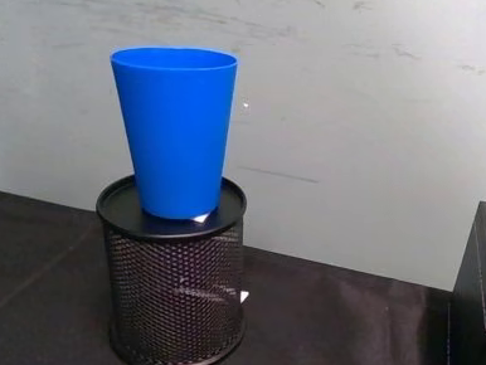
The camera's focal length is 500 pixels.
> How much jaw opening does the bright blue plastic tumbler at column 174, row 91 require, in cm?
5 centimeters
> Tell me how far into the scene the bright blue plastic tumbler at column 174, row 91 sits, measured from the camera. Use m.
0.23 meters
